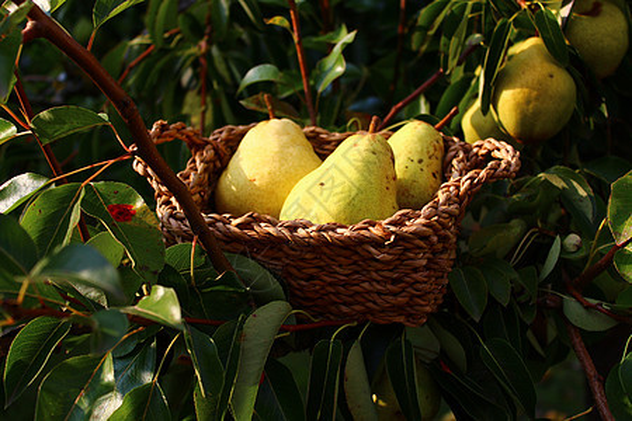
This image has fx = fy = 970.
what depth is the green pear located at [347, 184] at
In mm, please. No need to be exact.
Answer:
Depth: 696 mm.
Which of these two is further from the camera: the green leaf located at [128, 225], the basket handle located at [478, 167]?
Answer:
My answer is the basket handle.
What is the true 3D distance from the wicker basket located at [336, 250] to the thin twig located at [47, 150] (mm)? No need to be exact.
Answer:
~212 mm
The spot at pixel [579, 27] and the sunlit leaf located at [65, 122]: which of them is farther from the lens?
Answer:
The spot at pixel [579, 27] is farther.
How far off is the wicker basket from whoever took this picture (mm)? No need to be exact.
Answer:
641 mm.
